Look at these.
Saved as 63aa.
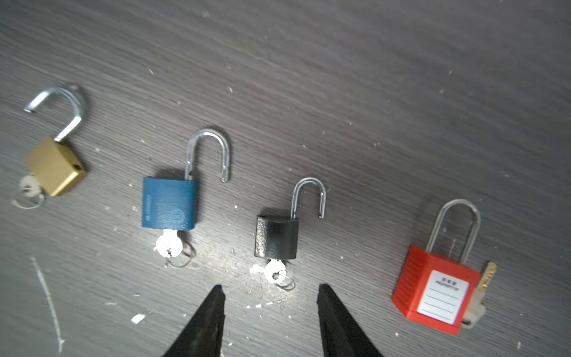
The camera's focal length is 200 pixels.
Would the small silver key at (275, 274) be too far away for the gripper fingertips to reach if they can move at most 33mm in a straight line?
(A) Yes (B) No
(A)
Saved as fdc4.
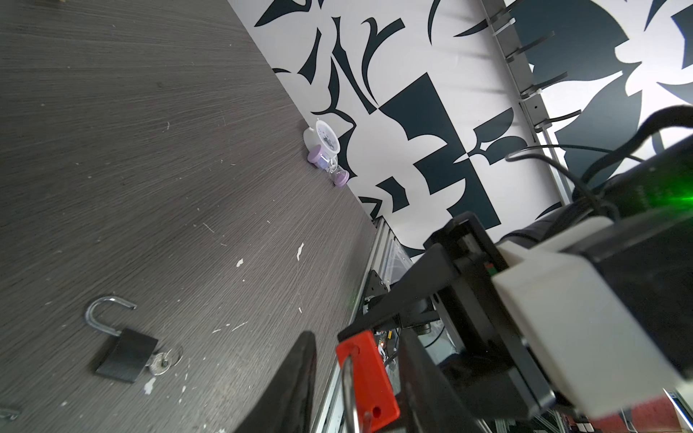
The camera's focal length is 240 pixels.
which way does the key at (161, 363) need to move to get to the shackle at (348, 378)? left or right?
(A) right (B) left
(A)
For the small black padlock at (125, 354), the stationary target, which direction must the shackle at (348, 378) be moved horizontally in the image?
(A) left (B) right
(A)
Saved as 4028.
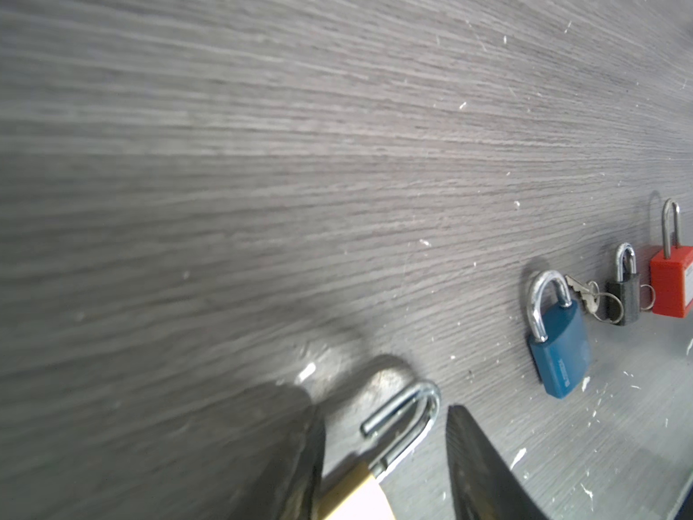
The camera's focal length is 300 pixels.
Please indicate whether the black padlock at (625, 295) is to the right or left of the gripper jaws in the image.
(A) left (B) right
(B)
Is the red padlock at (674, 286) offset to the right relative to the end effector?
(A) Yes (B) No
(A)
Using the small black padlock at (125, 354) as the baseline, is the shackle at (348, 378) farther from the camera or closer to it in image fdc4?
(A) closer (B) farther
(A)
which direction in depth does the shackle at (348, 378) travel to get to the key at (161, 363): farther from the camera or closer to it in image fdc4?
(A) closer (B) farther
(B)
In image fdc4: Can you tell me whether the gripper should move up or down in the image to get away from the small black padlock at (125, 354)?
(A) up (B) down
(A)
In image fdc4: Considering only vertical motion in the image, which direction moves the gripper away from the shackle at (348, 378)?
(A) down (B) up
(B)
